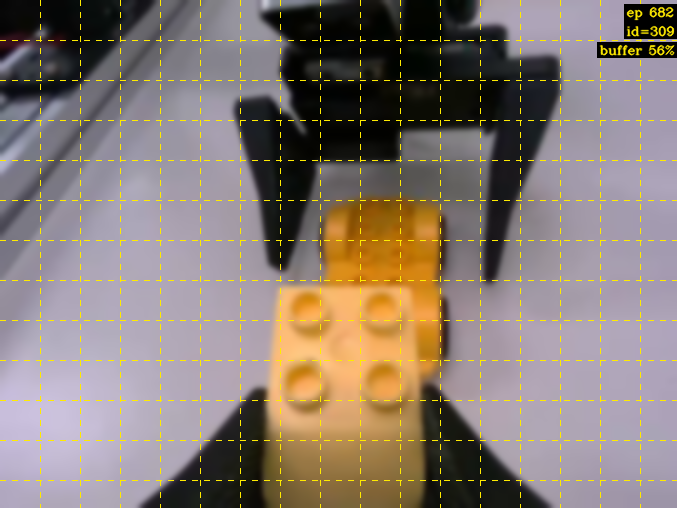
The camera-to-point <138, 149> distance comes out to 33 centimeters.
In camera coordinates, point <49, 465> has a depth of 18 centimeters.
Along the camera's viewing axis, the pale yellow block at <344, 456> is 8 centimeters out.
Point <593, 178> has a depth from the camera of 23 centimeters.
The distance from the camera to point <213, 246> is 25 centimeters.
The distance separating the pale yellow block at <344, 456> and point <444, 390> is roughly 10 centimeters.
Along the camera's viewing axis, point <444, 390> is 18 centimeters out.
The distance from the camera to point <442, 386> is 18 centimeters.
